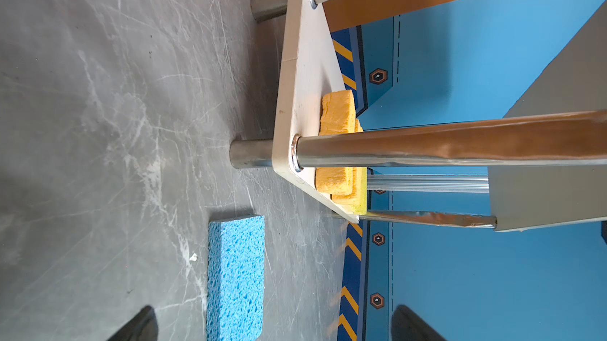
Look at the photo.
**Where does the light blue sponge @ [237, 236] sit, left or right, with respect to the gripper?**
left

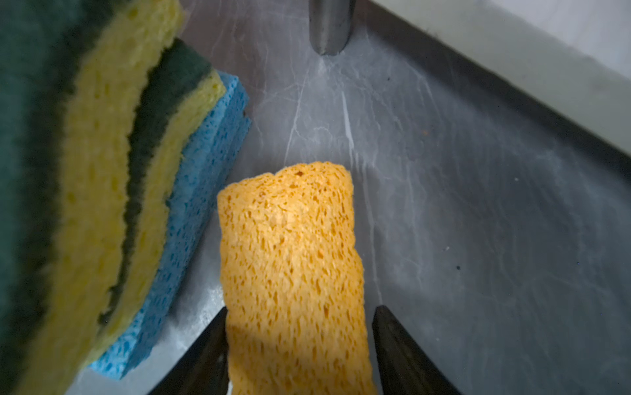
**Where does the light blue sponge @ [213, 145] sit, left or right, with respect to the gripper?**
left

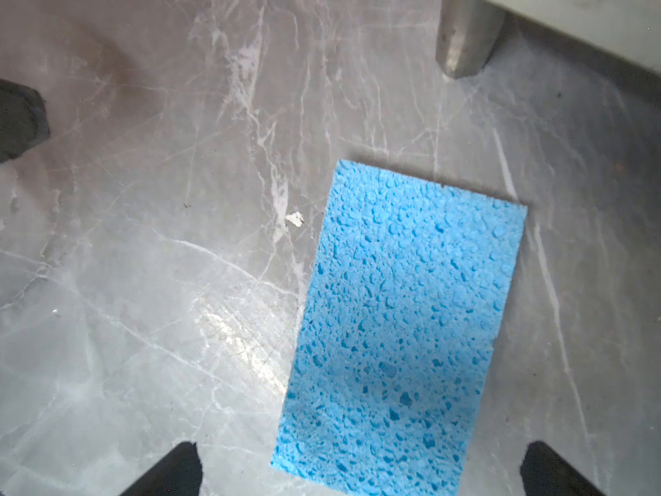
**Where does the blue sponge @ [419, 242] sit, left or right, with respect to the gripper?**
right

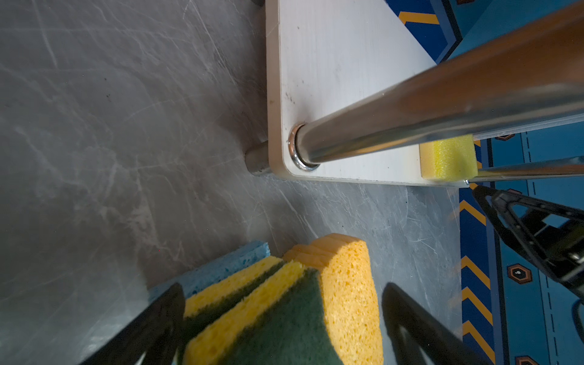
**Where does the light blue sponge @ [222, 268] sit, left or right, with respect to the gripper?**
left

